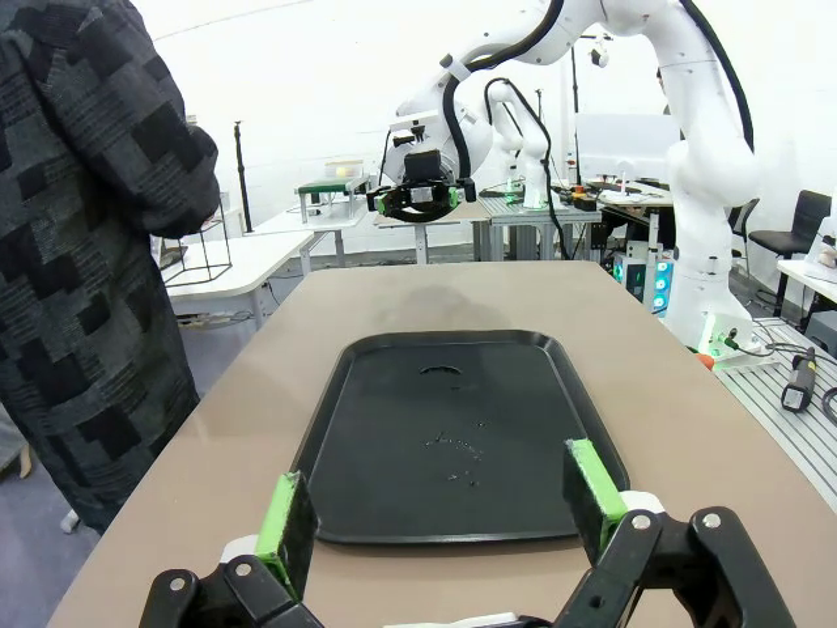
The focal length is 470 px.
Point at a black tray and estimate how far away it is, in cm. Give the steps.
Location: (440, 431)
Edge pixels: (304, 441), (606, 433)
Size in pixels = √((606 − 304)² + (441 − 433)²) = 302 px
Real size ≈ 26.6 cm
Distance = focal length × real size ÷ size in pixels = 470 × 26.6 ÷ 302 = 41.4 cm
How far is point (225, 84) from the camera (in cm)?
318.9
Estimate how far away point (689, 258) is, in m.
0.74
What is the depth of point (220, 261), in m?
1.11
